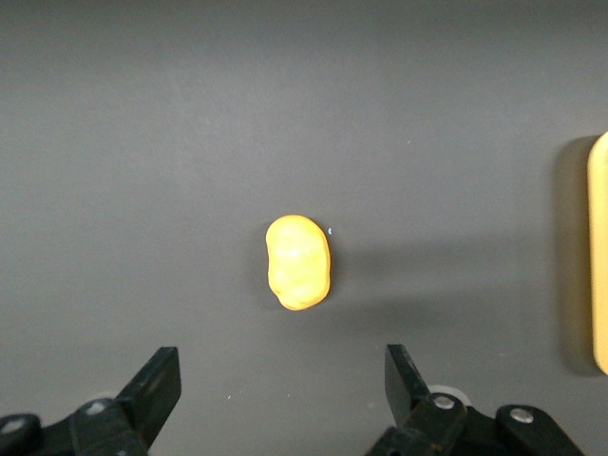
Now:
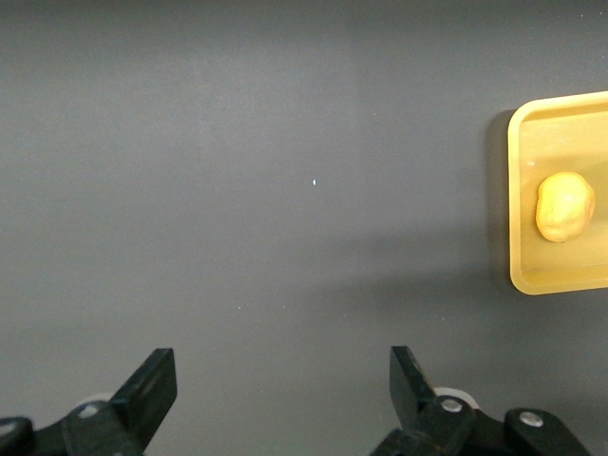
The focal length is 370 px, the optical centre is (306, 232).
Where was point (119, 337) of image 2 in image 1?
hidden
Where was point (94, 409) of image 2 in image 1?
on the gripper
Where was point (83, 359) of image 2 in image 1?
out of view
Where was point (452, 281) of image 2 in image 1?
[513, 361]
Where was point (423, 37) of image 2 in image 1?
[472, 44]
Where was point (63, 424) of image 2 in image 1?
on the gripper
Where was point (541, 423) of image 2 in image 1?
on the gripper
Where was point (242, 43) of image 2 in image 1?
[235, 50]
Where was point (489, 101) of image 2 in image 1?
[559, 125]
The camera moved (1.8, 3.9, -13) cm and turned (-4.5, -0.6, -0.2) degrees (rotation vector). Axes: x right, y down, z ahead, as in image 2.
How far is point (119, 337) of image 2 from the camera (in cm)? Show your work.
In image 1: hidden, so can't triangulate
Depth ≈ 57.1 cm
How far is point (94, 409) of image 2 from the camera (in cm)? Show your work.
In image 1: it moves with the camera, so can't triangulate
Depth ≈ 10.5 cm
